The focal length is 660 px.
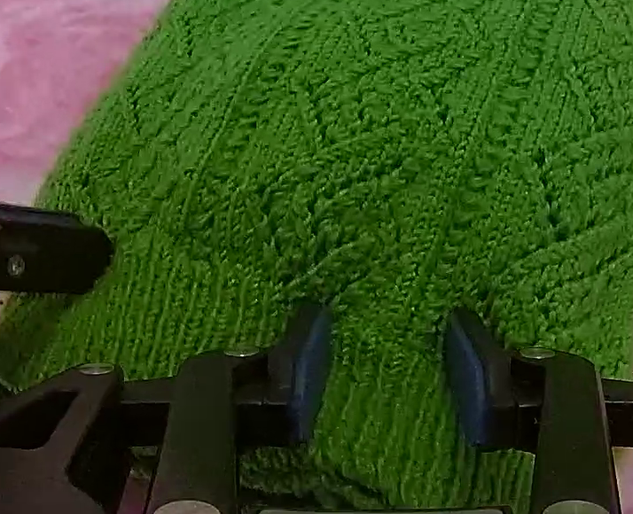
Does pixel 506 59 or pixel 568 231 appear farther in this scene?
pixel 506 59

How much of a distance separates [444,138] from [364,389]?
0.068 metres

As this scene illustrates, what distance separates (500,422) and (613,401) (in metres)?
0.017

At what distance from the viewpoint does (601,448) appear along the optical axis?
0.231ft

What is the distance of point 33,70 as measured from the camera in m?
0.274

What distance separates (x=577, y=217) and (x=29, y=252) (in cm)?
13.4

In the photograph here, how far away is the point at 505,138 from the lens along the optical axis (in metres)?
0.167

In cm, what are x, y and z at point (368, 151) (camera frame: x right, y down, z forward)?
(1.3, -2.7, 16.7)

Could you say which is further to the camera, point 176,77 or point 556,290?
point 176,77

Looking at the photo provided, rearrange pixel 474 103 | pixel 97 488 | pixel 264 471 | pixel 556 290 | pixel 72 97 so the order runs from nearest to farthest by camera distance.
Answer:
pixel 97 488
pixel 264 471
pixel 556 290
pixel 474 103
pixel 72 97

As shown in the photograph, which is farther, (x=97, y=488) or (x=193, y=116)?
(x=193, y=116)

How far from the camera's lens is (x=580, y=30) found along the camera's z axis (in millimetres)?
190

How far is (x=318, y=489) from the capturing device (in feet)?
0.433

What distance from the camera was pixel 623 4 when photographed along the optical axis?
0.201m

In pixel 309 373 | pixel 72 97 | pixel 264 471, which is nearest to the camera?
pixel 309 373

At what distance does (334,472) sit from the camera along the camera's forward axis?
13.1cm

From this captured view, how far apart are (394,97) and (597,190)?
0.061 m

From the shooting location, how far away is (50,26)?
0.299 meters

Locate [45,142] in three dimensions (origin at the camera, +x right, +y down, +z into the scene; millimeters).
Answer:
(-108, -42, 243)

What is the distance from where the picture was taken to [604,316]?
155 millimetres

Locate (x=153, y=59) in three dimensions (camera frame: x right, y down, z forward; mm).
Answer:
(-57, -66, 214)

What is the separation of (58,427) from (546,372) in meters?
0.068

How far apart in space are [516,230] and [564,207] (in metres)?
0.015
